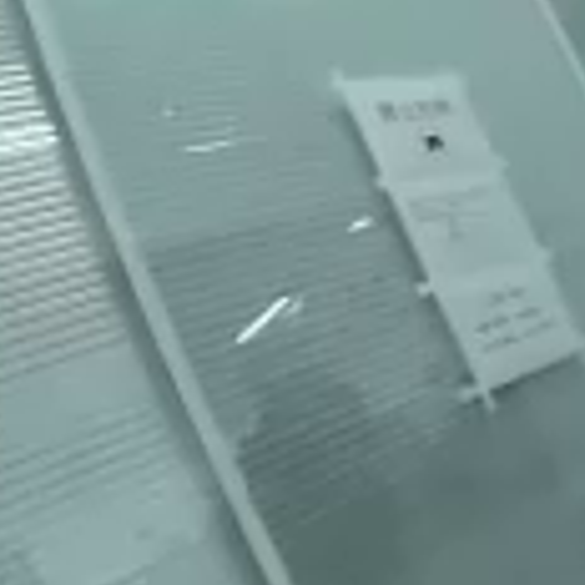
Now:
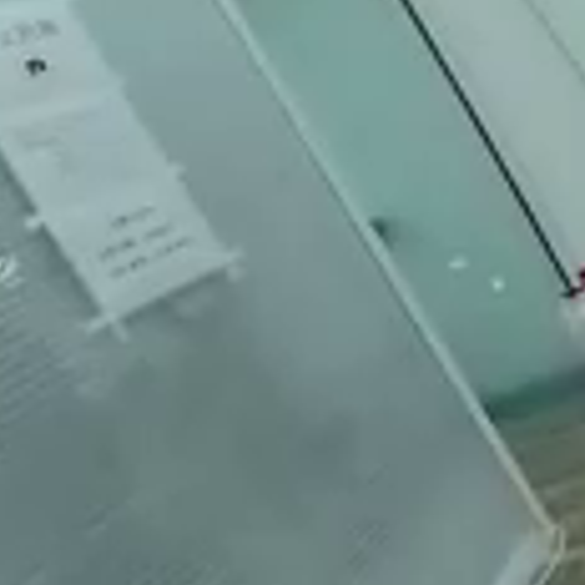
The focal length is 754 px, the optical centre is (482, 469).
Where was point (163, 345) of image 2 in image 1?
[522, 419]
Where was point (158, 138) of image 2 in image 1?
[532, 222]
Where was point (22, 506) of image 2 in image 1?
[385, 552]
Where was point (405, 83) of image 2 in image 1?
out of view
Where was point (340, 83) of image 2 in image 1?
out of view
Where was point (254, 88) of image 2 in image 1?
out of view
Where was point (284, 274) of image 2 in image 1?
out of view
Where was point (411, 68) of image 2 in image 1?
out of view
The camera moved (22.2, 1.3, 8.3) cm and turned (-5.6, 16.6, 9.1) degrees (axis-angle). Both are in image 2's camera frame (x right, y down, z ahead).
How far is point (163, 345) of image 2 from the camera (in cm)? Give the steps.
Same point in image 1: (522, 419)
Lens distortion: too large to triangulate
Depth by eye: about 134.9 cm
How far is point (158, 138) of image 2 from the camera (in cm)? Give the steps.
Same point in image 1: (532, 222)
Lens distortion: too large to triangulate
Depth by eye: about 142.0 cm
